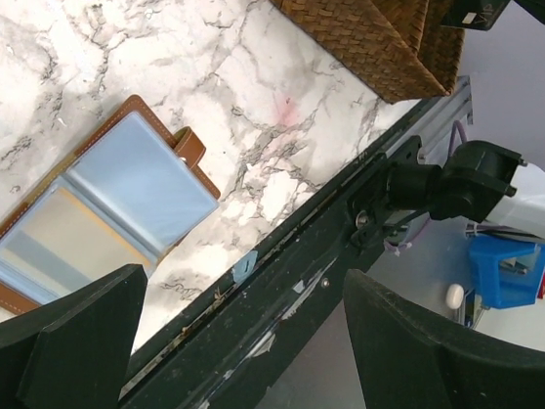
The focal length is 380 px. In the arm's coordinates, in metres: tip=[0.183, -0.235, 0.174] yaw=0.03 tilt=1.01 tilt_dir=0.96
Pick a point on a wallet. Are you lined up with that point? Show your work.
Wallet: at (115, 205)
Where the gripper would land if lowered straight down: (94, 238)
Gap right in the image ~ 0.016 m
Gap up in the image ~ 0.022 m
Image right, in the arm's axes = (cos(yaw), sin(yaw)) = (cos(0.03), sin(0.03)) = (1.000, 0.030)
Image up, in the arm's axes = (-sin(yaw), cos(yaw)) = (-0.030, 1.000)
Move = gap right * image right + gap up * image up = 0.016 * (1.000, 0.030) + 0.022 * (-0.030, 1.000) = (0.015, 0.022) m
New position = tip + move = (0.183, -0.235) + (0.015, 0.022) = (0.198, -0.213) m
Length of the move = sqrt(0.015**2 + 0.022**2) = 0.027 m
Lined up (within 0.02 m)? 0.027 >= 0.02, so no
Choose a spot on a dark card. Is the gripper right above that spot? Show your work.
Dark card: at (476, 10)
Where the gripper would land if lowered straight down: (94, 238)
Gap right in the image ~ 0.315 m
Gap up in the image ~ 0.196 m
Image right, in the arm's axes = (cos(yaw), sin(yaw)) = (cos(0.03), sin(0.03)) = (1.000, 0.030)
Image up, in the arm's axes = (-sin(yaw), cos(yaw)) = (-0.030, 1.000)
Move = gap right * image right + gap up * image up = 0.315 * (1.000, 0.030) + 0.196 * (-0.030, 1.000) = (0.309, 0.205) m
New position = tip + move = (0.183, -0.235) + (0.309, 0.205) = (0.492, -0.030) m
Length of the move = sqrt(0.309**2 + 0.205**2) = 0.371 m
Lined up (within 0.02 m)? 0.371 >= 0.02, so no
